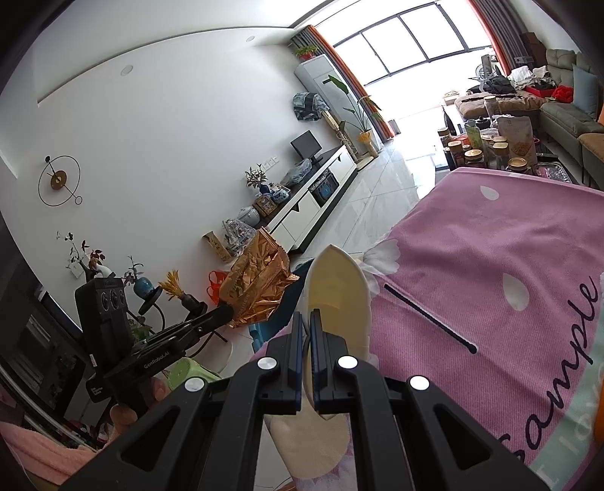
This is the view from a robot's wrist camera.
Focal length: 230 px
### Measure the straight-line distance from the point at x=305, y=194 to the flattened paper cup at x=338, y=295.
1.93 m.

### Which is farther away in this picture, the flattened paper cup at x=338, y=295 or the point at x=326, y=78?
The point at x=326, y=78.

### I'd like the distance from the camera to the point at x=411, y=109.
3.19 m.

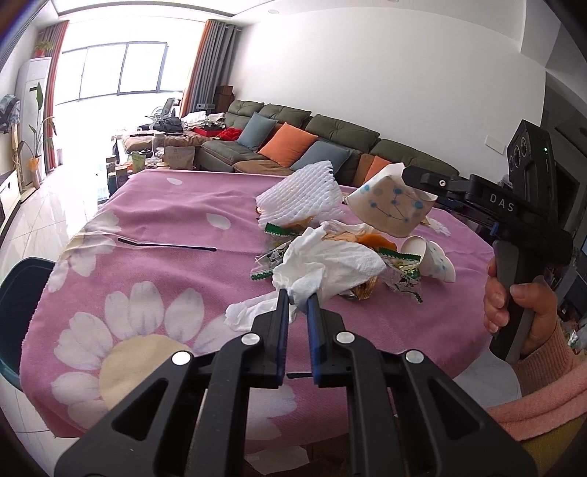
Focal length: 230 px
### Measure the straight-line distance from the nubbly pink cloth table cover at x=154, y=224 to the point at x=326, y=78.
2.21 m.

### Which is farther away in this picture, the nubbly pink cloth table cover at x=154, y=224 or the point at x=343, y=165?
The point at x=343, y=165.

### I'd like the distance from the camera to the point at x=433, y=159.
1.30 m.

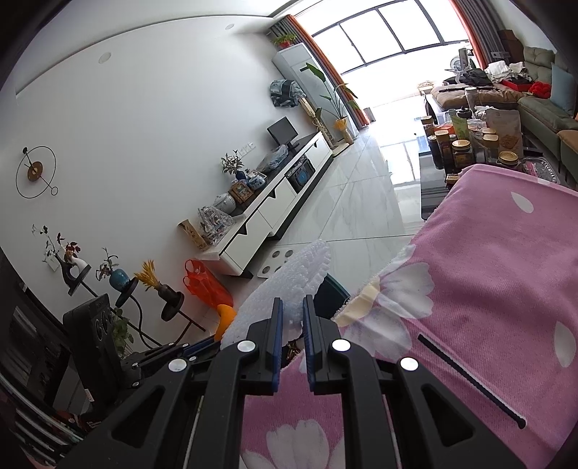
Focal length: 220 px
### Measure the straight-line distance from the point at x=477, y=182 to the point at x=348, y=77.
4.57 m.

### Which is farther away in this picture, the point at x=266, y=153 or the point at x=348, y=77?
The point at x=348, y=77.

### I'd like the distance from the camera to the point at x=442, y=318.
0.13 m.

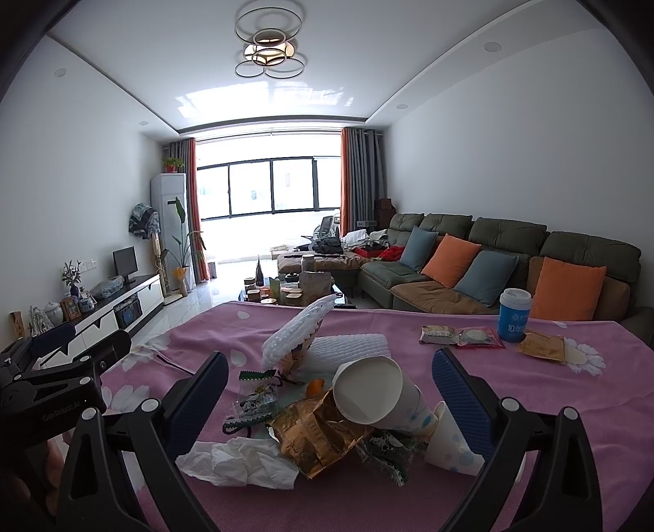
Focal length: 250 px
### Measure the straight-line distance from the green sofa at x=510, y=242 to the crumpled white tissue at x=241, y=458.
1.67 m.

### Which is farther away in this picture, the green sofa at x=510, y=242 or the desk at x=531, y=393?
The green sofa.

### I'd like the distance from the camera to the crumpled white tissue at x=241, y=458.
0.14 m.

